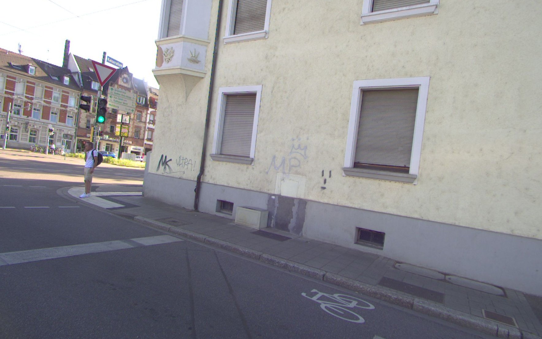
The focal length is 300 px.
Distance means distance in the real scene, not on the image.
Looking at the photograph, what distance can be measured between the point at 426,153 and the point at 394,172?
73 centimetres

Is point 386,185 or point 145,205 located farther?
point 145,205

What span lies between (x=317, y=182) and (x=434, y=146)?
8.31 feet

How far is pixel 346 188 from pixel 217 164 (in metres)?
3.87

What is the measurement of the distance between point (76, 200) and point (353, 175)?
798 cm

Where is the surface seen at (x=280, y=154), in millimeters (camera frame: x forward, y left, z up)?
(7747, -245, 371)

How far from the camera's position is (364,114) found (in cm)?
684

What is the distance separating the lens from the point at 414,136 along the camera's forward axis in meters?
6.16

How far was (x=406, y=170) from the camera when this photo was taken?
6.35m

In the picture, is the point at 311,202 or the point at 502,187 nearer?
the point at 502,187

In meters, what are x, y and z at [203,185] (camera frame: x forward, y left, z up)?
(8.95, 2.00, -0.46)

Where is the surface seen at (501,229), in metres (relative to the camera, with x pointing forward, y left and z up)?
(5.31, -4.05, -1.02)

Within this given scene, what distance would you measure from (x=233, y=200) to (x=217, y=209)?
667 millimetres

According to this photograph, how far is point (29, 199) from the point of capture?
8089mm

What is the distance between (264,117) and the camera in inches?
317

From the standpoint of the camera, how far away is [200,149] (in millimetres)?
9220

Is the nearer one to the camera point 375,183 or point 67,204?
point 375,183

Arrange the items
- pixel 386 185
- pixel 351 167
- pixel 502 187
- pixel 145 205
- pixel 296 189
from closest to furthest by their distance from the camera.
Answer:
pixel 502 187 < pixel 386 185 < pixel 351 167 < pixel 296 189 < pixel 145 205

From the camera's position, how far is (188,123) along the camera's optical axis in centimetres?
955

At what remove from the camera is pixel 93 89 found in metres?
56.7

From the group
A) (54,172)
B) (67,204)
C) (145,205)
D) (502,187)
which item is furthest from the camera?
(54,172)

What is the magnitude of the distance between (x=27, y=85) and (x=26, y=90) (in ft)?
2.46

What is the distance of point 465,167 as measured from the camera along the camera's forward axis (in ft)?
18.6
